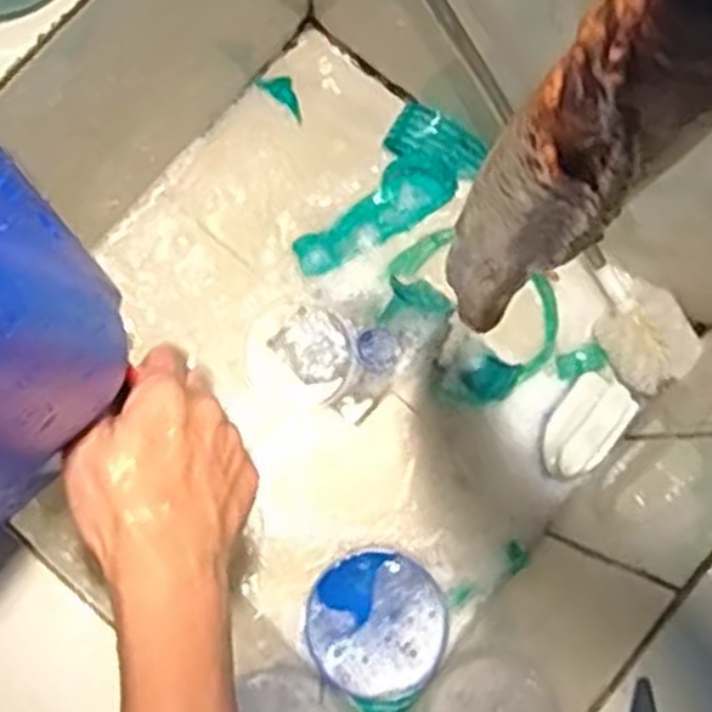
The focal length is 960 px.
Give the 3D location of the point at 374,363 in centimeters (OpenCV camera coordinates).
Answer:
(1.7, 0.6, 92.7)

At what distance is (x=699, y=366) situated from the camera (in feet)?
2.876

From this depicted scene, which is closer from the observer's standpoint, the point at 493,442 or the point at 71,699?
the point at 71,699

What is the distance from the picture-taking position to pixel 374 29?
0.966 m

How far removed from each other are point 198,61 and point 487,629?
57.9 cm

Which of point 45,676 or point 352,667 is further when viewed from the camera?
point 352,667

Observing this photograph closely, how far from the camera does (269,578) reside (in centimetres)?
90.8

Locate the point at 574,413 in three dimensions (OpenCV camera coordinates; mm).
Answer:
(197, 50, 901)

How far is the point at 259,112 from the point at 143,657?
63.9cm

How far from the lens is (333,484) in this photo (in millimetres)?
924

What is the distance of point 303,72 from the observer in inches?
37.11

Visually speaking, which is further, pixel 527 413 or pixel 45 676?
pixel 527 413

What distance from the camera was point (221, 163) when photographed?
934 mm

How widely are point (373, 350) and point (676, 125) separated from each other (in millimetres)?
735

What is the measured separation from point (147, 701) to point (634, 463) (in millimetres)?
580

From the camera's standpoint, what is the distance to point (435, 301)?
92.8cm

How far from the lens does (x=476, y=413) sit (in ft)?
3.035

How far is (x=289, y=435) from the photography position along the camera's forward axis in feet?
3.053

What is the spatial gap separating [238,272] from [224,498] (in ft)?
1.611

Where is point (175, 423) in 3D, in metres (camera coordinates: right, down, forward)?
(-0.085, 0.031, 0.456)

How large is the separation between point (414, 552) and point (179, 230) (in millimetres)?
374
